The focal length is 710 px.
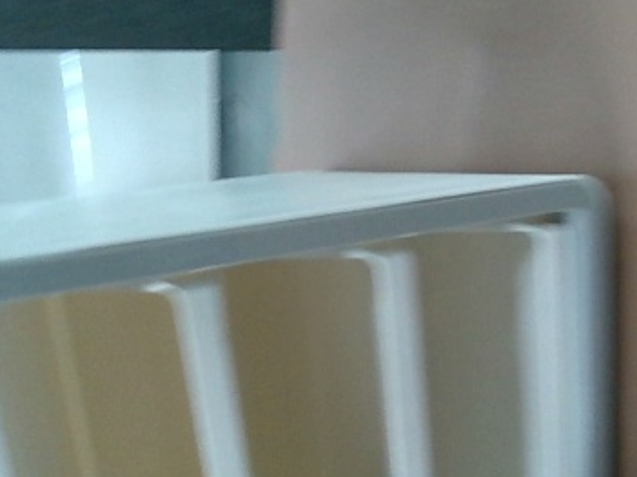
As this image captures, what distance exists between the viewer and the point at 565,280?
26.1cm

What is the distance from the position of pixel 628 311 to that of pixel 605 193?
0.047 metres

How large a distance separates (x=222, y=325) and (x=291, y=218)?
39 millimetres

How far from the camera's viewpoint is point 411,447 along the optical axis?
249 millimetres

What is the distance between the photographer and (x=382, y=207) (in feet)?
0.746

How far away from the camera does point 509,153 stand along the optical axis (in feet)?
1.079

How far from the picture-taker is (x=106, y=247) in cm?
20.6

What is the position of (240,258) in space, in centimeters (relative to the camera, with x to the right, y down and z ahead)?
(-2.3, 0.6, 21.4)

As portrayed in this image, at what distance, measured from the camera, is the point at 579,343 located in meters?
0.262

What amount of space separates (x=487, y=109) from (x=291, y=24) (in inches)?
12.48

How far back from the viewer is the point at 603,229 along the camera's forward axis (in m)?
0.261

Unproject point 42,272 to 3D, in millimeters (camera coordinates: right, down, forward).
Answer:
(-74, 10, 200)

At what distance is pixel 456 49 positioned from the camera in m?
0.365

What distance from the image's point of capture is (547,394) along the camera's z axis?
0.907ft

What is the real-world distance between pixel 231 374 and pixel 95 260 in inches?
2.12

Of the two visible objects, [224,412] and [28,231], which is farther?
[28,231]

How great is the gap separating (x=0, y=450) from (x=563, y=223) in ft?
0.660

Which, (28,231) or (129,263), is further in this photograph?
(28,231)

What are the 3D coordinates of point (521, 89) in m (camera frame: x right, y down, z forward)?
(0.092, -0.067, 0.315)

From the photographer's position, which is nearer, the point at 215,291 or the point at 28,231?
the point at 215,291

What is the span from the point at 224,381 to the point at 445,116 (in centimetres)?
21.9
